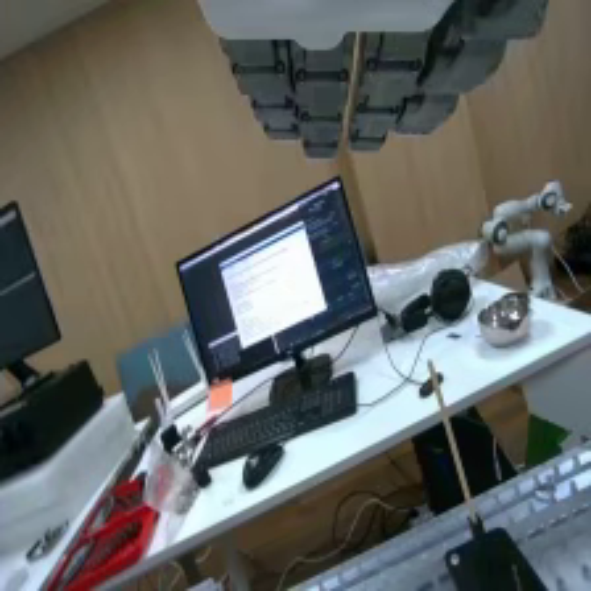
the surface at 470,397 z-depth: 729 millimeters
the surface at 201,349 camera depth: 1129 millimeters
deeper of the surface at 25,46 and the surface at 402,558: the surface at 25,46
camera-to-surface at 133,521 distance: 836 millimeters
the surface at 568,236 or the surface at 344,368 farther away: the surface at 568,236
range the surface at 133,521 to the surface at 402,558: 674 millimeters
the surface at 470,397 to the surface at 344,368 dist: 406 millimeters
